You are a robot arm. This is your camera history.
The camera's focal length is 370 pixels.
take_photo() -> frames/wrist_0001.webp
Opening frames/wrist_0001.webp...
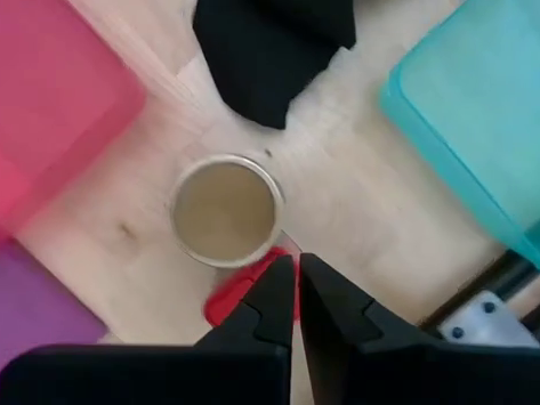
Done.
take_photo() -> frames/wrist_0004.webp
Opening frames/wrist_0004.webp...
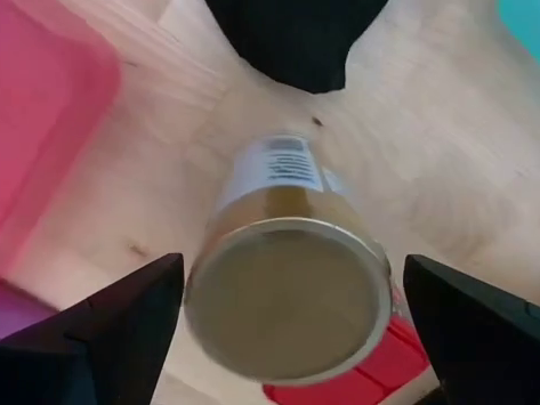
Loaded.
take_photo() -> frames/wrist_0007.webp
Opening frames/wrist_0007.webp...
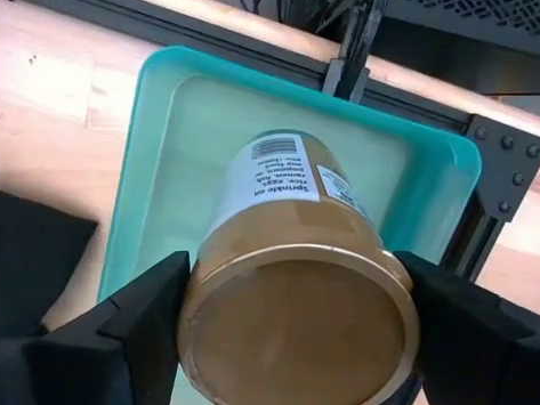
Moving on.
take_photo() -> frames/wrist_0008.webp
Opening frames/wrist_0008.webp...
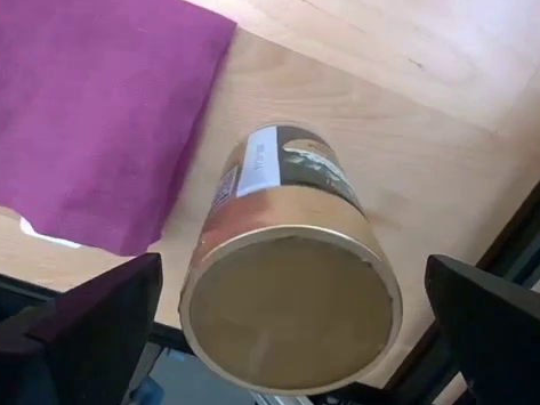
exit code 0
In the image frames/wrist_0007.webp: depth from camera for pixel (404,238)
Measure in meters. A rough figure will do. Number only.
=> 0.27
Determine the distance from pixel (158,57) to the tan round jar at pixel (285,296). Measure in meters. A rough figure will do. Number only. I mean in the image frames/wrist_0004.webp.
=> 0.14
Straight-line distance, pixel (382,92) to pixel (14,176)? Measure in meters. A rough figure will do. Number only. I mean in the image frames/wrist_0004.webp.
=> 0.21
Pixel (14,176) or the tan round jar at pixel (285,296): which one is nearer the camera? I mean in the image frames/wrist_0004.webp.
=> tan round jar at pixel (285,296)
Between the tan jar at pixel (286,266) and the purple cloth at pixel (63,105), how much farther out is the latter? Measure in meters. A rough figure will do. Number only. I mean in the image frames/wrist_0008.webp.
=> 0.06
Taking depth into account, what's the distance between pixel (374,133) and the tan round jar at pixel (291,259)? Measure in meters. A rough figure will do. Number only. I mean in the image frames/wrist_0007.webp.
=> 0.20
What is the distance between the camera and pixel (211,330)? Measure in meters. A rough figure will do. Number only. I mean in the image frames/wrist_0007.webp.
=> 0.09
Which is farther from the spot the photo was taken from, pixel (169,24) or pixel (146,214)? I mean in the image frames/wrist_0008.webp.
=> pixel (146,214)
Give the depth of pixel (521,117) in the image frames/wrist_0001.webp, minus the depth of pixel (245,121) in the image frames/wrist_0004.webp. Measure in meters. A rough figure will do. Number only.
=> 0.10
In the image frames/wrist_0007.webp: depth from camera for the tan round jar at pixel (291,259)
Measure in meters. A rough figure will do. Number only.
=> 0.08
